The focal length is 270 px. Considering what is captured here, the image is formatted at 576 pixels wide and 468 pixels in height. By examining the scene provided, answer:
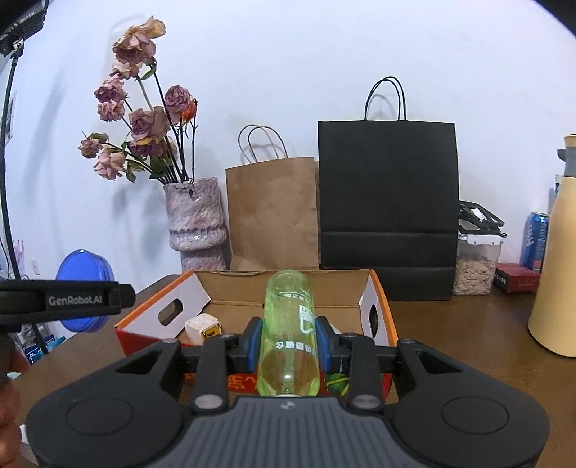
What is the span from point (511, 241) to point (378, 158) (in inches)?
16.01

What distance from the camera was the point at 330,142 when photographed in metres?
0.43

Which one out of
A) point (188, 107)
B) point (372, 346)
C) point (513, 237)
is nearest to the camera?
point (372, 346)

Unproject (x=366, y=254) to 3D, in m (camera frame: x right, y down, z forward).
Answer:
(0.136, -0.010, 0.459)

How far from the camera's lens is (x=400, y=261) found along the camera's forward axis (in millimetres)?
446

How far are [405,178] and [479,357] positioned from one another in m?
0.30

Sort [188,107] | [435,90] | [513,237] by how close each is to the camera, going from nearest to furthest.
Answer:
[188,107] → [435,90] → [513,237]

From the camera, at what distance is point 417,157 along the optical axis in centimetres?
39.1

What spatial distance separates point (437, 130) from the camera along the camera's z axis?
1.199ft

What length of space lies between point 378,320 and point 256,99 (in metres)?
0.52

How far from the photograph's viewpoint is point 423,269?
0.44 m

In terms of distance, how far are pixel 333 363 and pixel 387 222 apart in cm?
38.8

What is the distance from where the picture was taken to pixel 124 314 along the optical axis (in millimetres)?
462

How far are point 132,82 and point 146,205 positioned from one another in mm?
402

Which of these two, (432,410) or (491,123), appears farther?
(491,123)

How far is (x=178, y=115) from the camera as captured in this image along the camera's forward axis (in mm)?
393

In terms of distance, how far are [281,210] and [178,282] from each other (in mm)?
238

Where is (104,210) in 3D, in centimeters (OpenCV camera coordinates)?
(-61.9, -16.8, 73.0)

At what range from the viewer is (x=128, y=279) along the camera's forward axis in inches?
30.90

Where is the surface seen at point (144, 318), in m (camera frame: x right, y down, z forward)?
(-0.202, 0.081, 0.329)

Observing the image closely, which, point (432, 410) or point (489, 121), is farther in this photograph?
point (489, 121)

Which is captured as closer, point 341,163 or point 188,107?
point 188,107

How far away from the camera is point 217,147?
581mm
